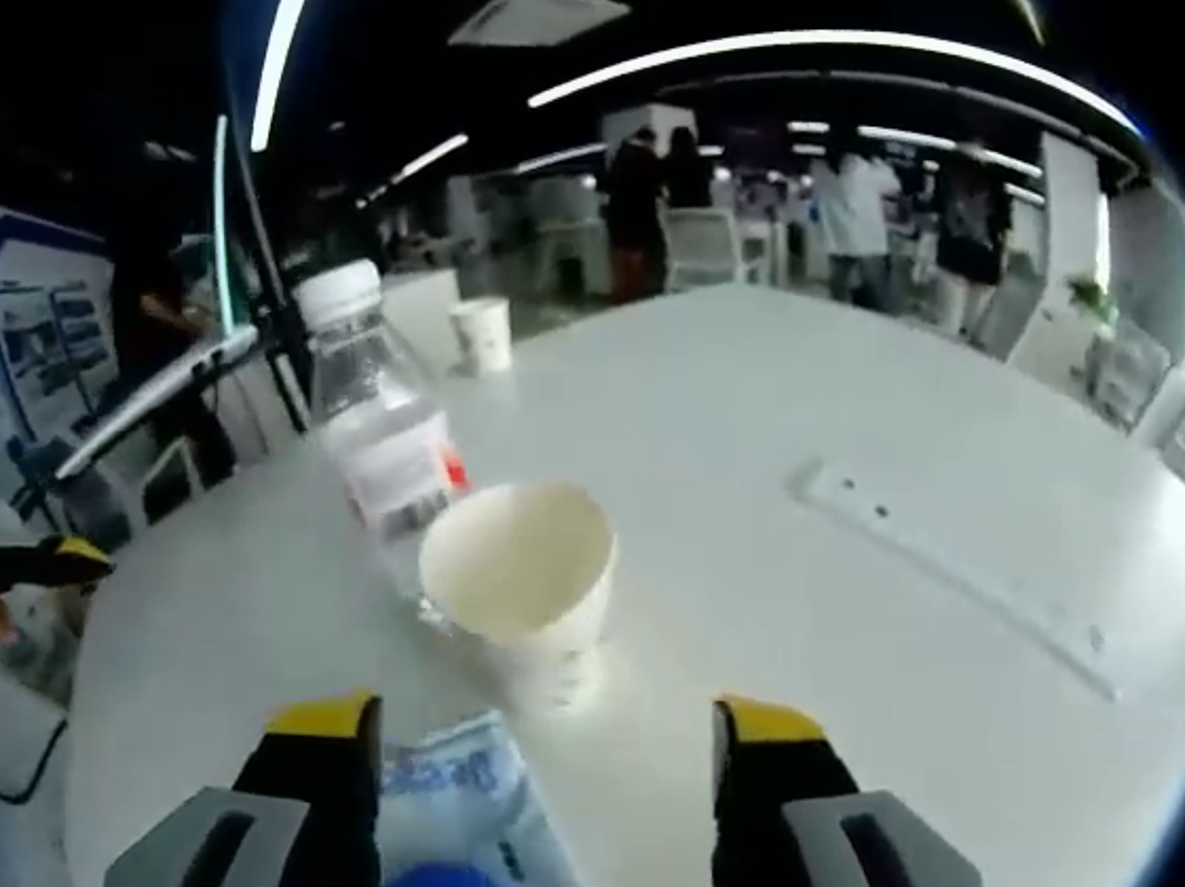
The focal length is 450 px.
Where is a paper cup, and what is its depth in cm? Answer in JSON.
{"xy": [480, 319], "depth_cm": 47.0}
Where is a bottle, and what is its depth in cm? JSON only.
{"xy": [381, 423], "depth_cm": 15.7}
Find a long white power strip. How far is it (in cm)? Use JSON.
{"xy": [850, 497], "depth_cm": 24.6}
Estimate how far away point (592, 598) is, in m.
0.129
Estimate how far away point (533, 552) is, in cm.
15.7
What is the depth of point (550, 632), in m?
0.124
